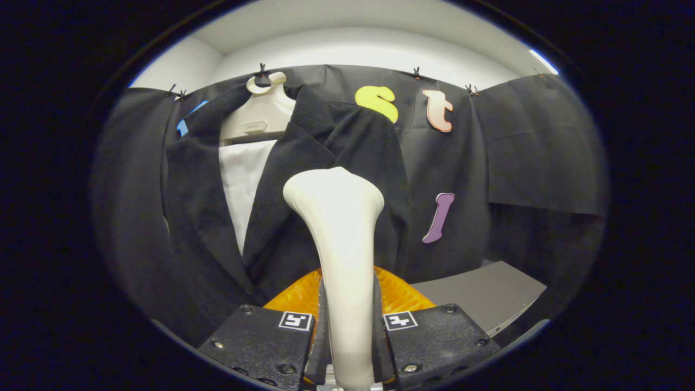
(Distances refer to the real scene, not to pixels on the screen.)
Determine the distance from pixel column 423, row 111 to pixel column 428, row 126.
9.6 cm
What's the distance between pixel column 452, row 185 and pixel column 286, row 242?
85.1 cm
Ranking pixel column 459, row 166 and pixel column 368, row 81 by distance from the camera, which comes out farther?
Pixel column 459, row 166
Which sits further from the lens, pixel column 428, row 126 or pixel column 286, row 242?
Pixel column 428, row 126
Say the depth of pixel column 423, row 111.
70.8 cm
